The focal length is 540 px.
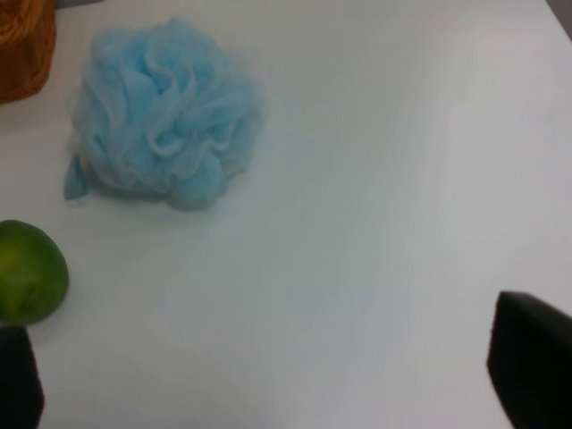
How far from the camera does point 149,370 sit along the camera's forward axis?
29.3cm

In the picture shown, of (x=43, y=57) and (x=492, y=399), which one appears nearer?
(x=492, y=399)

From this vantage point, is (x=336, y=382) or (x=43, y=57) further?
(x=43, y=57)

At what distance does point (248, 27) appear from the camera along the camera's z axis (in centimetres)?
45.0

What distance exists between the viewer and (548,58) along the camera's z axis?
1.385 ft

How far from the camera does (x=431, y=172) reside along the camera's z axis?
1.195 feet

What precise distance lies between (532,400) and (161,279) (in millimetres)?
254

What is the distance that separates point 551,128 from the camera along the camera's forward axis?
38.4cm

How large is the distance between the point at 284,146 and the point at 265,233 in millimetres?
72

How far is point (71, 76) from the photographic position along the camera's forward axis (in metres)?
0.425

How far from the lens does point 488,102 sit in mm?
399

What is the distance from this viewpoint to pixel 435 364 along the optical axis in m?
0.293

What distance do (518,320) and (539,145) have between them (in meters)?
0.308

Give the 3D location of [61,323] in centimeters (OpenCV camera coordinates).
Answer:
(-12.6, 6.3, 30.9)

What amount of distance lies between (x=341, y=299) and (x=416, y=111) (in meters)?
0.161

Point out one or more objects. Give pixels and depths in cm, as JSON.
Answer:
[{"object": "pouf", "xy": [165, 130], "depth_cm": 30.4}]

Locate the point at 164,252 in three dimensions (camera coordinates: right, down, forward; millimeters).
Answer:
(-74, 25, 334)
